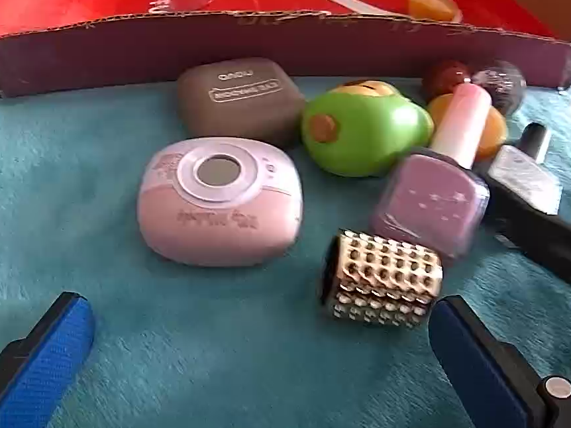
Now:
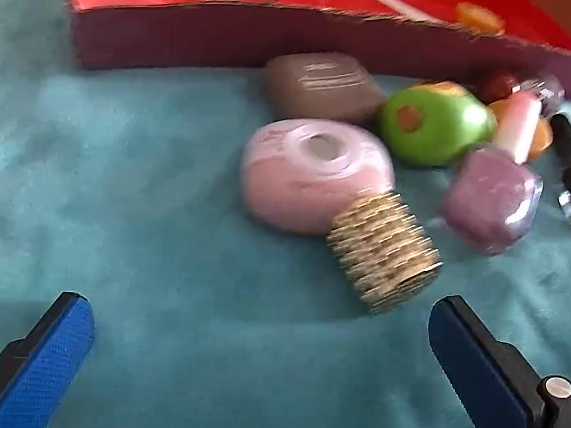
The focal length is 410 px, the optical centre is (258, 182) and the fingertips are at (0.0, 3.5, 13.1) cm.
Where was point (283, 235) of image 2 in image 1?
[181, 268]
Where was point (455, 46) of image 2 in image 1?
[394, 38]
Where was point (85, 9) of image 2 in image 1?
out of view
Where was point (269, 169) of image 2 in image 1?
[157, 200]
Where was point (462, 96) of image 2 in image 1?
[391, 95]
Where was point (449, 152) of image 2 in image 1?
[376, 160]
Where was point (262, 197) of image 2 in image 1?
[154, 230]
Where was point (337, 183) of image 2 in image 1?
[228, 211]
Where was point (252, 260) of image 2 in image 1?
[149, 295]
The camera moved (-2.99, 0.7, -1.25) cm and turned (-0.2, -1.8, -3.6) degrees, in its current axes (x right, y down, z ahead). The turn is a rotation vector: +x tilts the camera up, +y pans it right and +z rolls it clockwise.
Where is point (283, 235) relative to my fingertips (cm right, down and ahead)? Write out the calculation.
Same point in image 1: (181, 268)
Lens distortion: small
Without the rotation = (181, 268) rotated by (0.2, 1.8, 3.6) degrees = (189, 261)
Disparity in x = 189 - 283 = -94 px
Pixels from centre = 189 - 258 = -69 px
Depth = (focal length · move right - pixels from centre · move ahead) / disparity = (410 · (-2.99) - (-69) · (-1.25)) / (-94) = (-1225.9 - 86.25) / (-94) = -1312.15 / (-94) = 14.0 cm
Right of the camera = (x - centre x) · depth / focal length = (283 - 258) · 14.0 / 410 = 0.9 cm
Down from the camera = (y - centre y) · depth / focal length = (235 - 182) · 14.0 / 410 = 1.8 cm
From the fingertips = (right, down, depth) - fingertips = (0.9, 1.8, 14.0) - (0.0, 3.5, 13.1) = (0.9, -1.7, 0.9) cm
If I closed now, would that point be between the fingertips? maybe
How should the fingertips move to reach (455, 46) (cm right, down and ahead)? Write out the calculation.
Same point in image 1: (394, 38)
Lens distortion: too large to triangulate
Depth ≈ 18.8 cm
Right of the camera ≈ 10.3 cm
Down from the camera ≈ -7.1 cm
From the fingertips = (right, down, depth) - fingertips = (10.3, -7.1, 18.8) - (0.0, 3.5, 13.1) = (10.3, -10.6, 5.7) cm
If I closed now, would that point be between the fingertips? no
